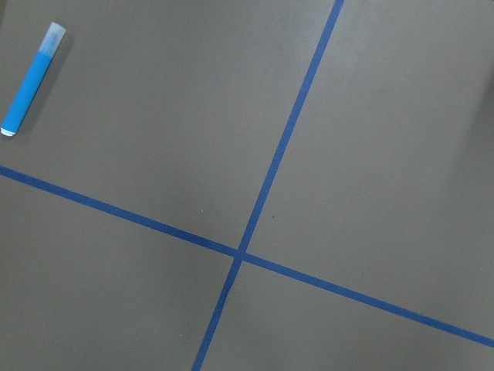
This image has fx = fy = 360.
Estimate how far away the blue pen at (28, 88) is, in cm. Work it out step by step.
True size: about 13.4 cm
Endpoints: (6, 135), (59, 25)
Size in the image = sqrt((59 - 6)^2 + (135 - 25)^2) = 122 px
Depth = focal length * true size / size in the image = 360 * 13.4 / 122 = 39.5 cm
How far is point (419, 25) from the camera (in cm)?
43.4
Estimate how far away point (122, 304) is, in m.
0.418
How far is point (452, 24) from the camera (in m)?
0.437
